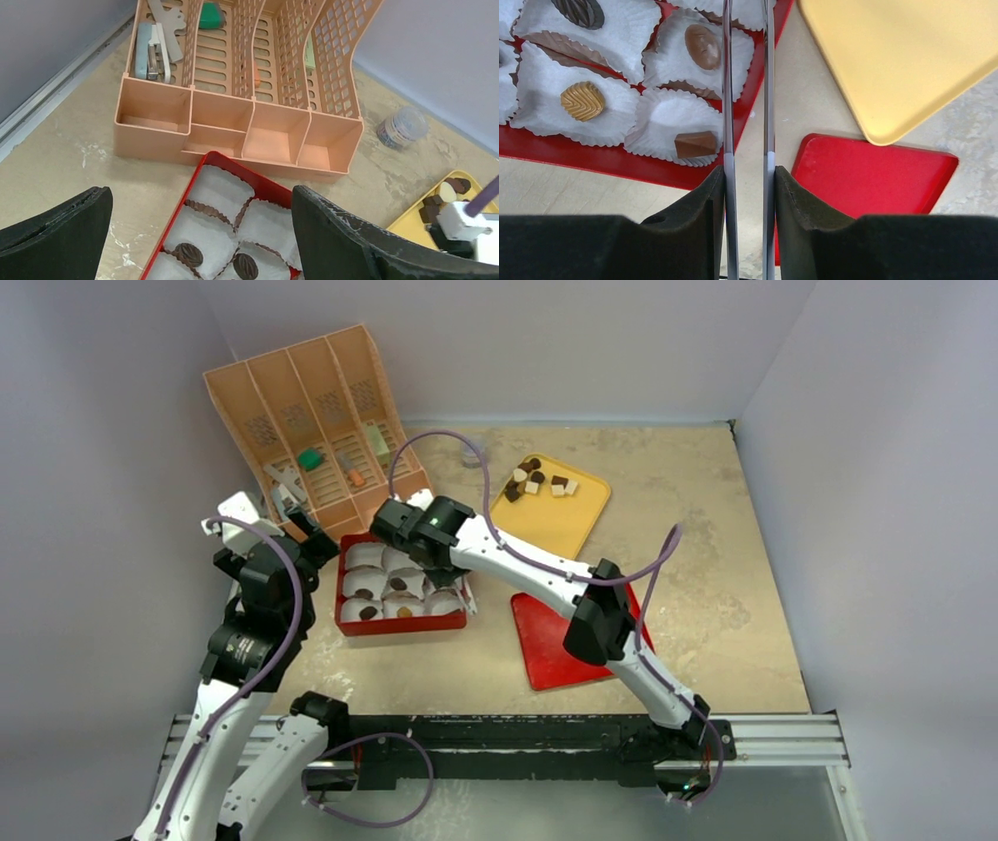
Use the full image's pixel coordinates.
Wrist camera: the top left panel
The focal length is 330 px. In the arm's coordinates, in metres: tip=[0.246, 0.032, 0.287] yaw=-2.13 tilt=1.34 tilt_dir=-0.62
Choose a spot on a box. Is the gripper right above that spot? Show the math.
Box: at (172, 219)
Where the gripper would land: (148, 263)
Offset right in the picture ≈ 0.023 m
Offset up in the picture ≈ 0.048 m
Picture right, in the arm's axes = (cos(yaw), sin(yaw)) = (cos(-2.13), sin(-2.13)) = (-0.531, -0.848)
Picture up, in the arm's axes = (-sin(yaw), cos(yaw)) = (0.848, -0.531)
Move = offset right · picture right + offset up · picture up = 0.023 · (-0.531, -0.848) + 0.048 · (0.848, -0.531) = (0.028, -0.045) m
New position = tip + move = (0.246, 0.032) + (0.028, -0.045) = (0.274, -0.013) m
Length of the move = √(0.028² + (-0.045)²) = 0.053 m
Lined up (within 0.02 m)? 0.053 ≥ 0.02, so no
